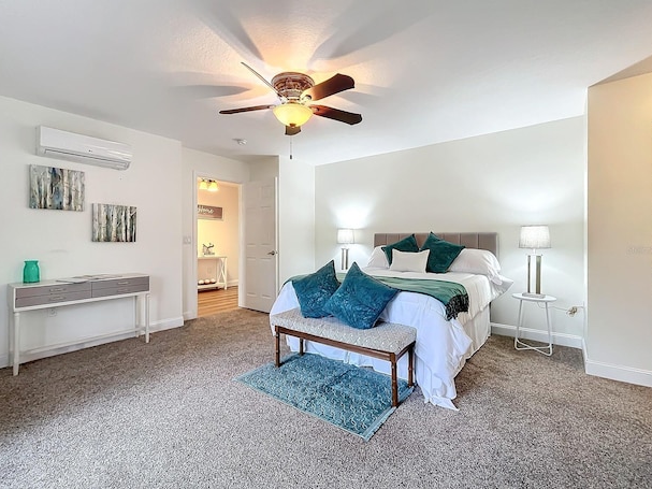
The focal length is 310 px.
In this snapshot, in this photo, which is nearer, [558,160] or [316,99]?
[316,99]

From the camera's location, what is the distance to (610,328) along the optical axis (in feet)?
8.81

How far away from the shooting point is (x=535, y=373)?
2.80m

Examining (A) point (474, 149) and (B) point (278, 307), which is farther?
(A) point (474, 149)

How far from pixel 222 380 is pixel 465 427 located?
75.0 inches

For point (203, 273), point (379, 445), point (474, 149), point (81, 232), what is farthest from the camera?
point (203, 273)

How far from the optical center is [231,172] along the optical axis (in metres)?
5.37

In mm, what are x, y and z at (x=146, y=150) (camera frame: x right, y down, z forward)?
(-2365, -1227, 4045)

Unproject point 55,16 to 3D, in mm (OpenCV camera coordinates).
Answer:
(-1670, -1402, 1904)

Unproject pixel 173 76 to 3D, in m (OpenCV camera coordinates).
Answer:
(-1.29, -1.41, 2.60)

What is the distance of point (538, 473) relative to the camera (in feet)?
5.18

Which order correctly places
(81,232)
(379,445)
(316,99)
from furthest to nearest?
1. (81,232)
2. (316,99)
3. (379,445)

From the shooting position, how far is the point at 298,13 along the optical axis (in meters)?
1.88

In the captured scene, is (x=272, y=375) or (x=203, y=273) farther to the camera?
(x=203, y=273)

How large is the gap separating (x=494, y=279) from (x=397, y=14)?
2998 millimetres

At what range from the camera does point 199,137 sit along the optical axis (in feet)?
13.7

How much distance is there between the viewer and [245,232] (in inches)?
223

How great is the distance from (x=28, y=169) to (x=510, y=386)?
500 centimetres

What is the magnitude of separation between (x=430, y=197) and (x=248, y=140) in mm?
2770

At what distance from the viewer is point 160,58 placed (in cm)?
233

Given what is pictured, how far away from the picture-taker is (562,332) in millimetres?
3623

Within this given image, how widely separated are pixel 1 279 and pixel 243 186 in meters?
3.42

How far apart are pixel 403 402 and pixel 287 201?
3.84 metres
